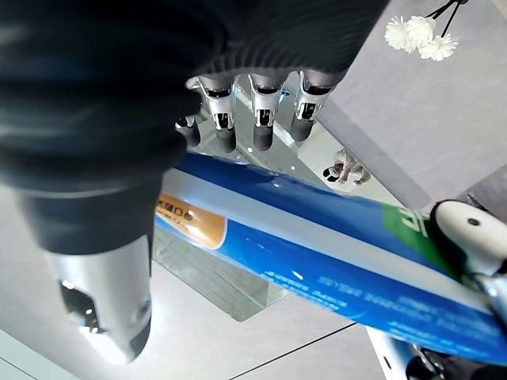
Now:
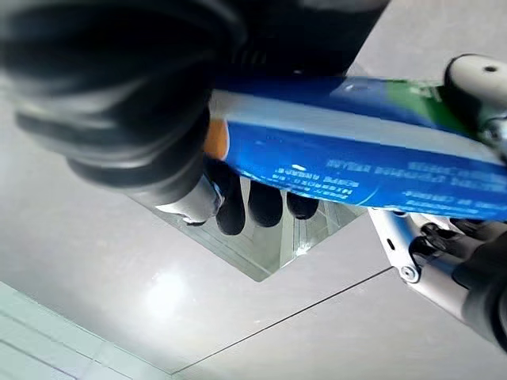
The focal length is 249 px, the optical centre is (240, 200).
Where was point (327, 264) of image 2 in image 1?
[312, 306]
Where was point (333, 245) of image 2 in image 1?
hidden
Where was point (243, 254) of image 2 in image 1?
[225, 291]
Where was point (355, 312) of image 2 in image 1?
[340, 358]
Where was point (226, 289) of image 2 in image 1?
[206, 327]
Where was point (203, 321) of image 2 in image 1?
[181, 360]
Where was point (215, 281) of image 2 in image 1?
[195, 318]
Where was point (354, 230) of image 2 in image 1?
hidden
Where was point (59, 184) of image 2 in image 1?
hidden
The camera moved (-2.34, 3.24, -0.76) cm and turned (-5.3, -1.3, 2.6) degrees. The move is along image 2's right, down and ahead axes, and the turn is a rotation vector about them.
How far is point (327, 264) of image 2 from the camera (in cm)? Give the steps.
In image 1: (312, 306)
Lens distortion: small
Corrected for the turn = (312, 306) rotated by (5.3, 1.3, -2.6) degrees = (320, 277)
Shift in y = 277 - 264 = 13 px
Pixels from centre = 277 - 200 = 77 px
Depth = (focal length * move down - pixels from centre * move ahead) / shift = (249 * 3.24 - 77 * (-0.76)) / 13 = (806.76 - (-58.52)) / 13 = 865.28 / 13 = 66.6 cm
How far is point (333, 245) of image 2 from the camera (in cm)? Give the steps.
In image 1: hidden, so can't triangulate
Depth: about 62.3 cm
